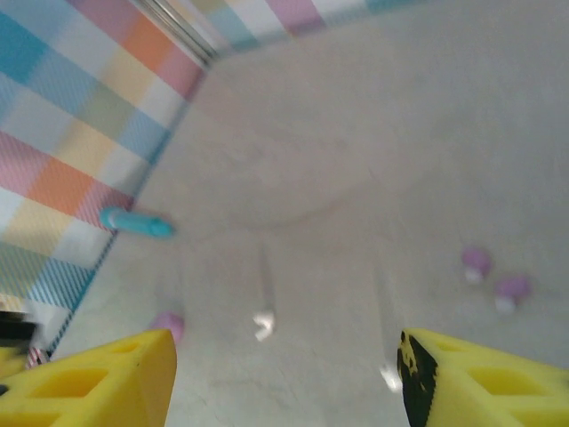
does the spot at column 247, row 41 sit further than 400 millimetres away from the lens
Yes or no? Yes.
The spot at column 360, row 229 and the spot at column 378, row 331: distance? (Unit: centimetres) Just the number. 10
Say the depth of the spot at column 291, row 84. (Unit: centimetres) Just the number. 55
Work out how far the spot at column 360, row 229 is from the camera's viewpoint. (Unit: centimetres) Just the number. 35
